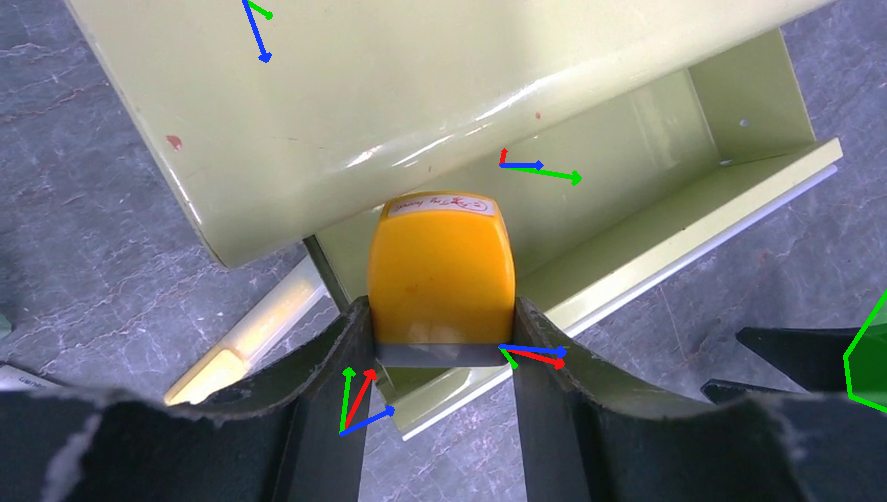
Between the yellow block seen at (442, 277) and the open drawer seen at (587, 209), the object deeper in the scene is the open drawer.
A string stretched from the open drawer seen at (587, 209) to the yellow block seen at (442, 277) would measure six inches.
